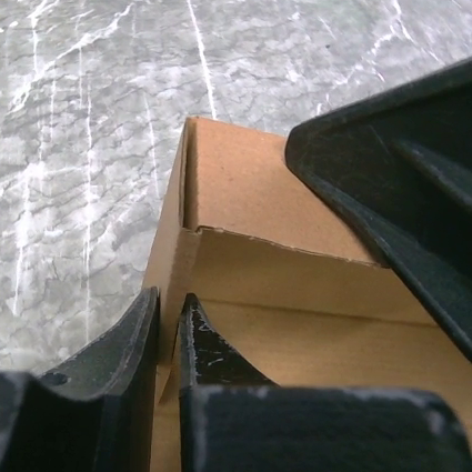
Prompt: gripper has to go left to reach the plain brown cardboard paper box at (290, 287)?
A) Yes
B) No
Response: B

